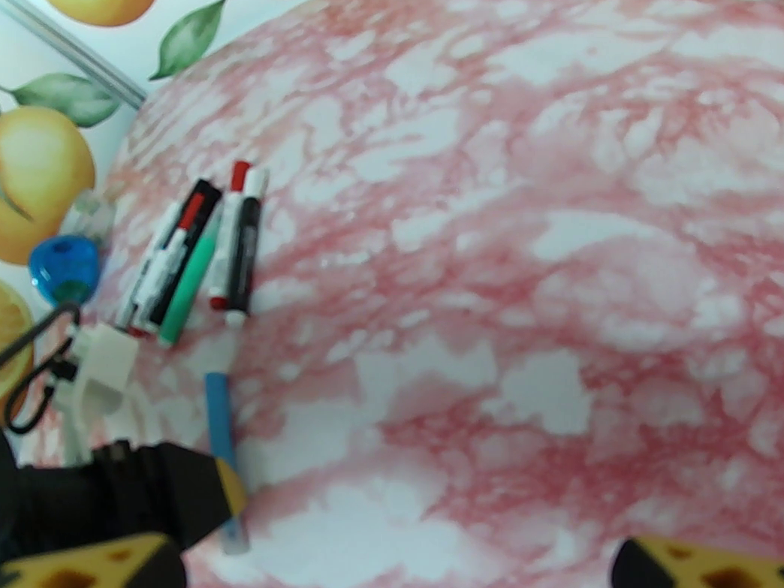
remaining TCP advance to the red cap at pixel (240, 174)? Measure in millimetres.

I'd say 366 millimetres.

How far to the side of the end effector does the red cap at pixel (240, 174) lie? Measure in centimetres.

That's 14.0 centimetres to the left.

